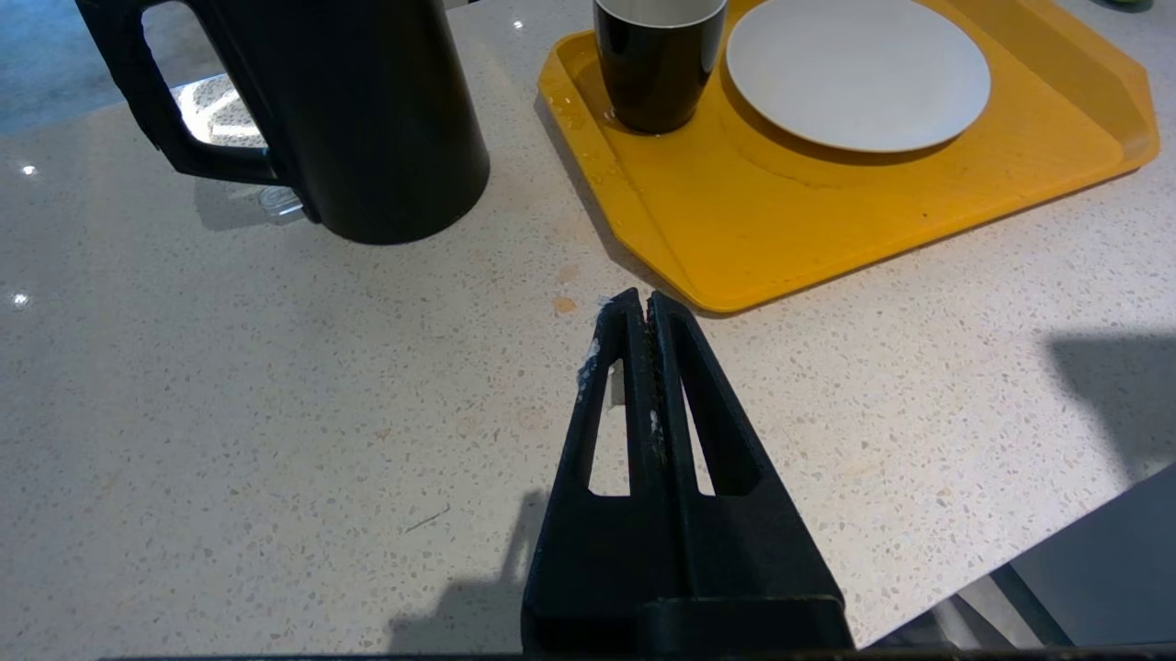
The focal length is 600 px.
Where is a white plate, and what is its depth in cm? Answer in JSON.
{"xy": [864, 74], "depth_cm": 47.3}
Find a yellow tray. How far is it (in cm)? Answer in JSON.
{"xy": [749, 209], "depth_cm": 42.0}
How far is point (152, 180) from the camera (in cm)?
45.9
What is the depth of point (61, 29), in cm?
191.5
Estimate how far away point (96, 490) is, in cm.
33.3
